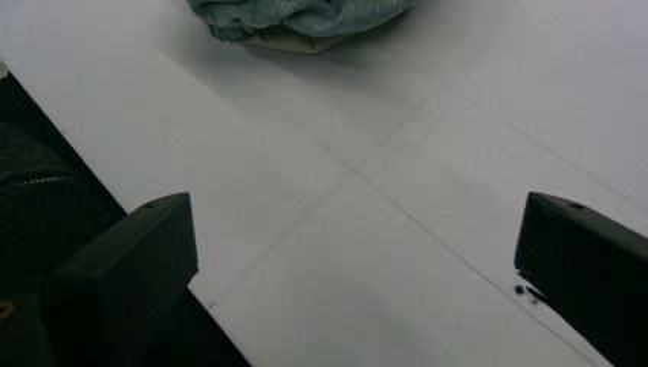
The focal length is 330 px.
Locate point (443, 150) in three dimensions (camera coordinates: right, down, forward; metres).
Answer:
(0.074, -0.020, 0.203)

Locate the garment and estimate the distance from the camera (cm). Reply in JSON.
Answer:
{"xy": [298, 19], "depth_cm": 21.2}

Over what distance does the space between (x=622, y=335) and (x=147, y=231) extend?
0.331 ft

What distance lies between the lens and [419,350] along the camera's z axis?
15.5 centimetres

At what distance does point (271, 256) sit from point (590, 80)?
0.796 ft

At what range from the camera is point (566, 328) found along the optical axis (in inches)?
6.21

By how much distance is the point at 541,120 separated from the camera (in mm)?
212

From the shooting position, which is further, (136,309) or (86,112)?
(86,112)

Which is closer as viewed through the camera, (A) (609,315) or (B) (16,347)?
(B) (16,347)

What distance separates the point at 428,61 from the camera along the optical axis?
236 mm

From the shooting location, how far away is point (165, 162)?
0.203m

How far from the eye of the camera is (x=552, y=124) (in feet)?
0.691

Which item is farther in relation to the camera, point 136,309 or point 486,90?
point 486,90

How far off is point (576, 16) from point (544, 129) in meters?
0.116

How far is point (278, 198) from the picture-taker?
19.1 cm

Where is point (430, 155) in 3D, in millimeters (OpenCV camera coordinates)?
(65, -17, 202)

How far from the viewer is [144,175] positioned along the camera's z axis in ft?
0.652
